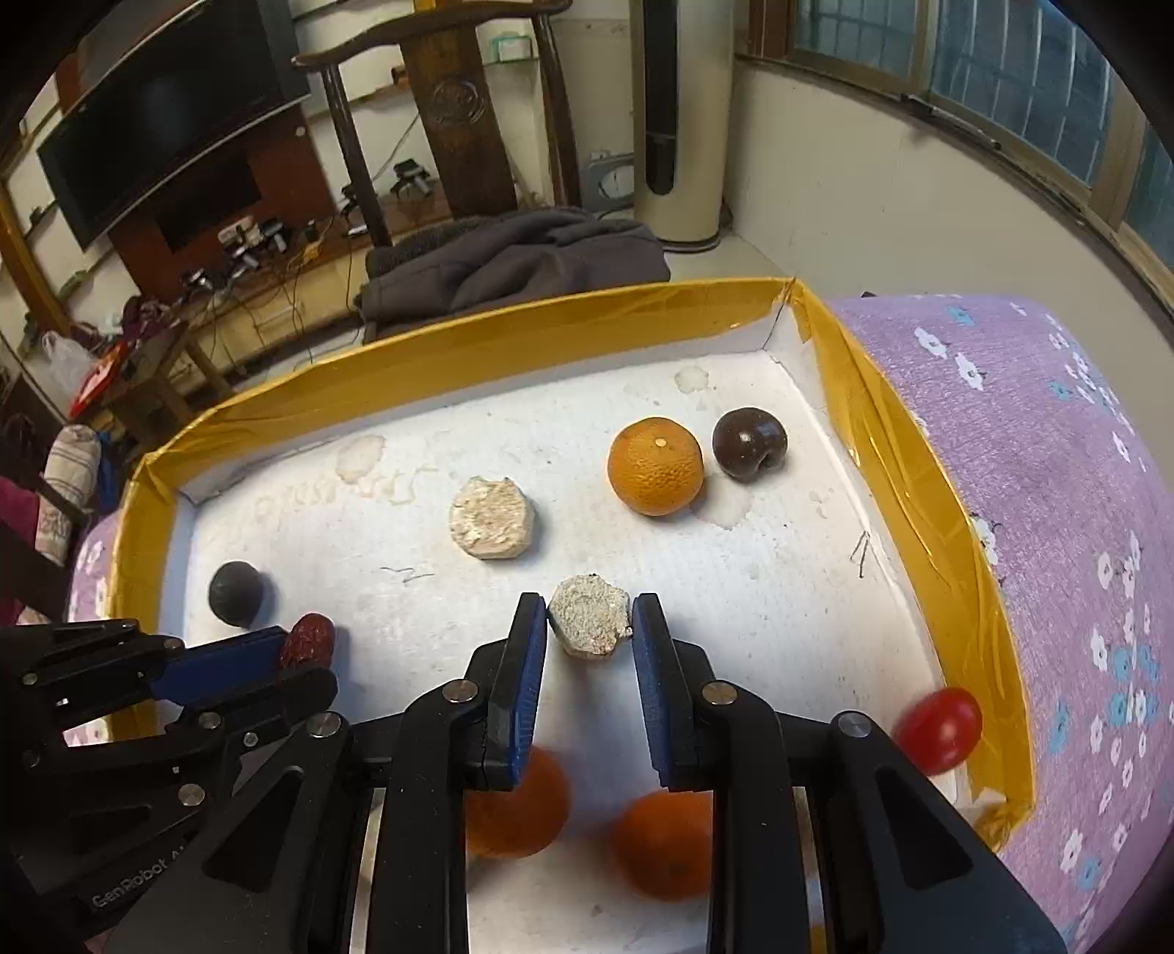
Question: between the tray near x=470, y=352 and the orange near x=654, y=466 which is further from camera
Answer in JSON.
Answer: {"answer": "tray"}

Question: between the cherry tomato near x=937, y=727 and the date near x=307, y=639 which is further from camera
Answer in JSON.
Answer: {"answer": "date"}

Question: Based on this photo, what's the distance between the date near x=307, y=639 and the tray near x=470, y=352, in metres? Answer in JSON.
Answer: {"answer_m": 0.119}

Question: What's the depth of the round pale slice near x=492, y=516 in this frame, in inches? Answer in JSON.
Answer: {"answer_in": 5.6}

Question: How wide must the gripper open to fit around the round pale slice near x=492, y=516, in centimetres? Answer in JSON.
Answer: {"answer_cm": 2.9}

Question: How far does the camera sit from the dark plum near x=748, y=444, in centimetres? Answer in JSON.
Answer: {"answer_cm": 14.9}

